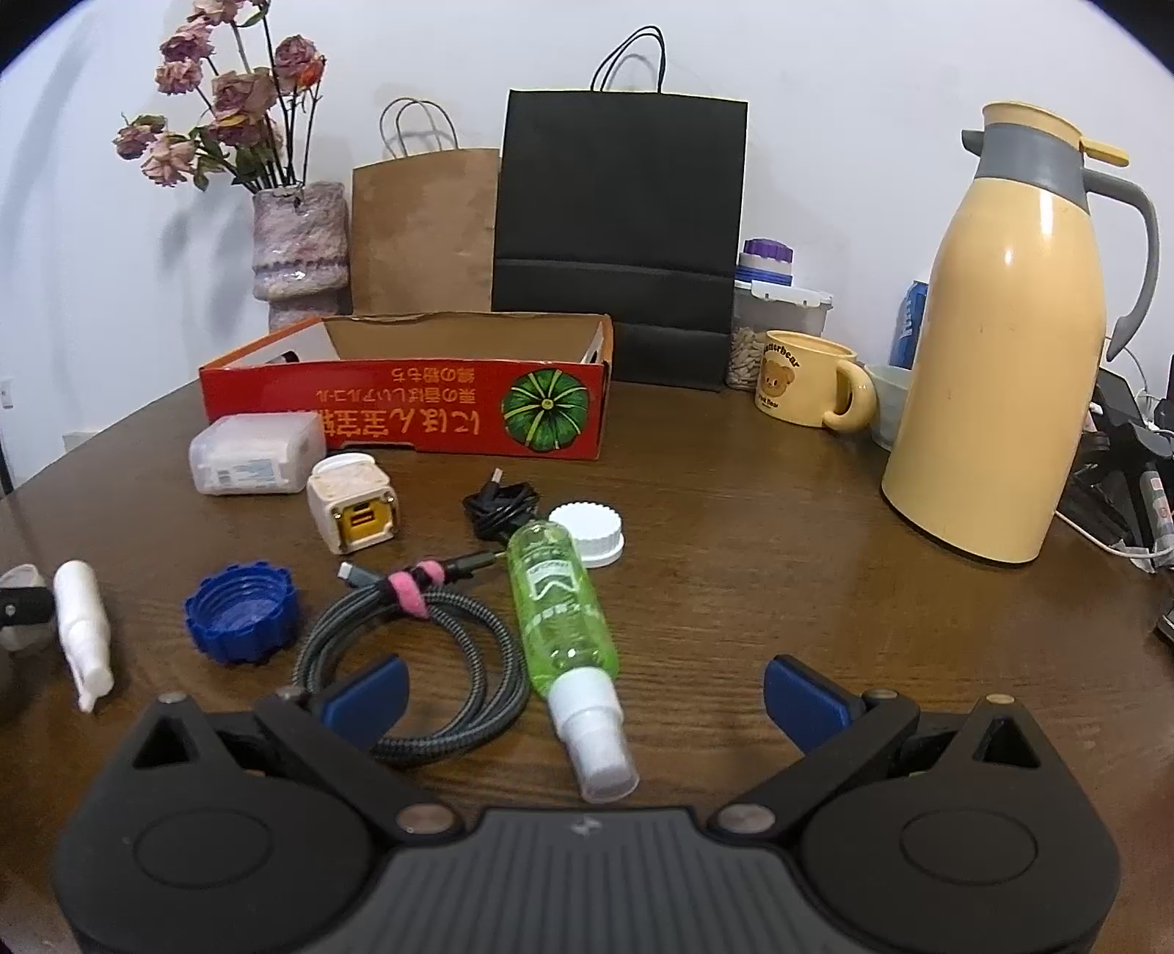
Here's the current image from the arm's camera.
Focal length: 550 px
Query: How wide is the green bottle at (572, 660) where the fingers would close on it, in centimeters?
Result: roughly 3.1 cm
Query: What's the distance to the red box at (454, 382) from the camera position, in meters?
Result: Close to 0.350 m.
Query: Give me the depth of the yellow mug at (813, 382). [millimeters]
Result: The depth is 467 mm.
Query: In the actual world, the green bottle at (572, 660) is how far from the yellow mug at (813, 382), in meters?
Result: Around 0.403 m, point to point.
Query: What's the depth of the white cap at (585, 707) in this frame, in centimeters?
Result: Maybe 16.3 cm.
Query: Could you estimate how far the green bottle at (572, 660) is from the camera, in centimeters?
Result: 17.8 cm, roughly.
